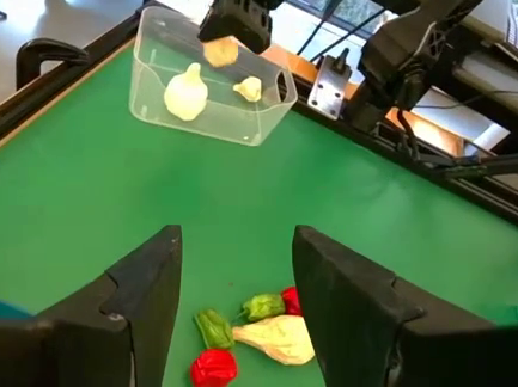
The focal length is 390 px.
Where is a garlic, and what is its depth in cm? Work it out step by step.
Location: (184, 96)
Edge pixels: (167, 109), (203, 83)
Size in the image = sqrt((203 - 167)^2 + (109 - 83)^2) = 44 px
True size: about 5.4 cm
Depth = focal length * true size / size in the image = 390 * 5.4 / 44 = 47.9 cm
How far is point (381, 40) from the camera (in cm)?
51.5
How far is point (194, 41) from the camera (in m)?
0.536
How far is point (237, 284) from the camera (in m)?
0.373
